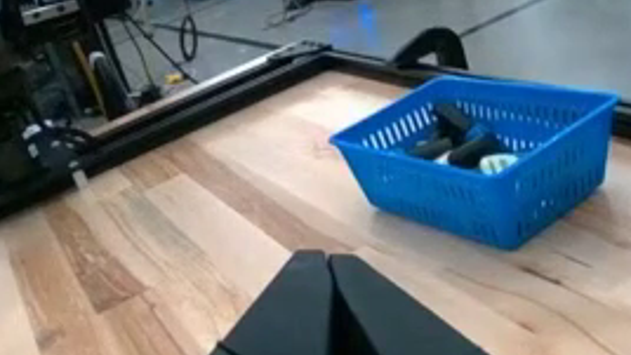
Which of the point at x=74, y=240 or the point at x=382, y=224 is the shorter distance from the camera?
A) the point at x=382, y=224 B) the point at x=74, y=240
A) the point at x=382, y=224
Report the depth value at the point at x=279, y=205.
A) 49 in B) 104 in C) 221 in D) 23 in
D) 23 in
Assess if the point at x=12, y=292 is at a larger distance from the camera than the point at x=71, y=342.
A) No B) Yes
B) Yes
